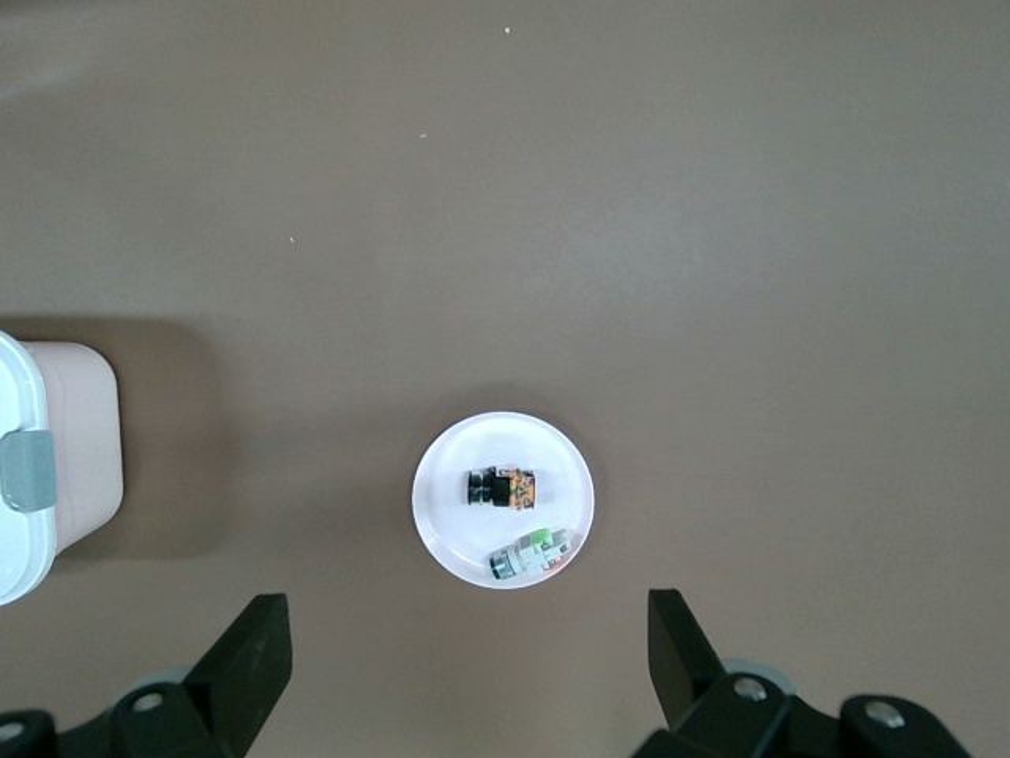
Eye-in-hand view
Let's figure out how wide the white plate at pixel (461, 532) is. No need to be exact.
About 18 cm across.
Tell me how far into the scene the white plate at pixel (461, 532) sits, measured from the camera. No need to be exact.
Its depth is about 63 cm.
